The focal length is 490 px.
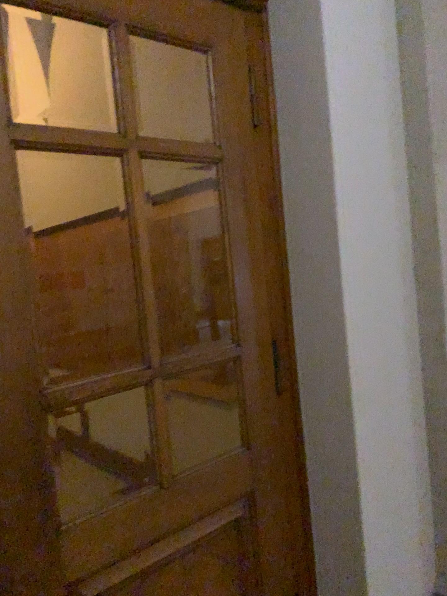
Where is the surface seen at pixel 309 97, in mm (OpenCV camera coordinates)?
(314, -697, 1777)

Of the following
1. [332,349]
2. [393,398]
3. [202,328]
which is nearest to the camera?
[332,349]

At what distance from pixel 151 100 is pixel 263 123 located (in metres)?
1.68

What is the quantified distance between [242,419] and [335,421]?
36 cm

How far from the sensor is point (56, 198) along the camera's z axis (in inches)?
185

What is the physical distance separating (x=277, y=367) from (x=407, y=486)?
30.2 inches

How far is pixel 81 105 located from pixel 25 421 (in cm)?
351

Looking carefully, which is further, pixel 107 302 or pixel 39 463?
pixel 107 302

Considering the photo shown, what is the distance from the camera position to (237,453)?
1.78 m

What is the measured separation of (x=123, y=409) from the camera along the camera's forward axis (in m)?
4.26

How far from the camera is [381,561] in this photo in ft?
6.17

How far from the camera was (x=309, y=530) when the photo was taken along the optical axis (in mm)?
1988

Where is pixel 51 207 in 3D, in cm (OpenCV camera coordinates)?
(-166, -82, 479)

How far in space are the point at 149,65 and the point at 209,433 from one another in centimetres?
248

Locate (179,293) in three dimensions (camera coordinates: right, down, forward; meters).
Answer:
(-0.29, 0.01, 3.27)

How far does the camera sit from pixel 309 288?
6.15ft

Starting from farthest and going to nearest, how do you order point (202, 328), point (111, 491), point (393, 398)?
point (111, 491), point (202, 328), point (393, 398)

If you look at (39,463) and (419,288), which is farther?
(419,288)

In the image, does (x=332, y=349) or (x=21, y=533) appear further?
(x=332, y=349)

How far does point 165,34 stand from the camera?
1.58m

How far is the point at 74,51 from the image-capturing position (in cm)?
412

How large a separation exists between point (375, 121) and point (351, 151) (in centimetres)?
21

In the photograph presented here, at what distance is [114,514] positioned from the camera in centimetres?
143
